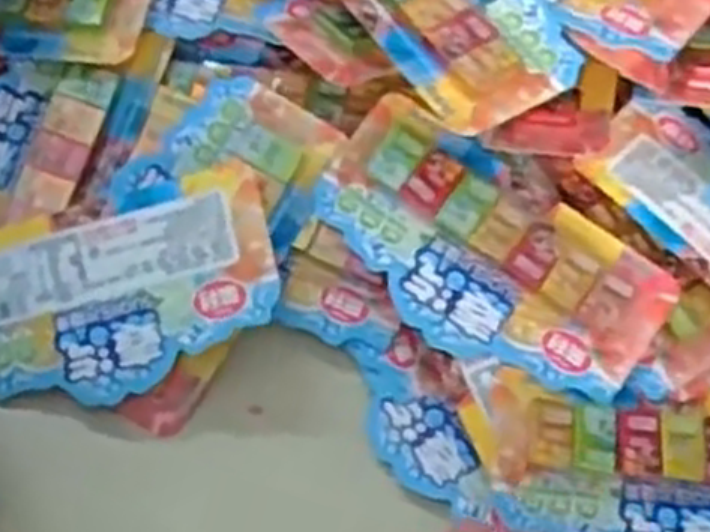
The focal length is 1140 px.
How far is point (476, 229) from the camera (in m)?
0.458
